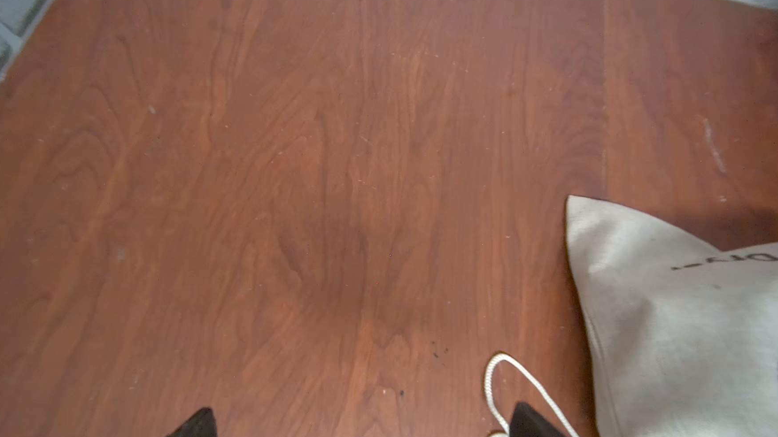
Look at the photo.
**Question:** how far sideways is the bag seen at 693,364 from the tool tip
**Answer:** 0.180 metres to the right, more or less.

**Question:** Measured only along the gripper's pointing direction, how far away from the fingertips is the bag seen at 693,364?
**Answer:** About 0.056 metres along the axis.

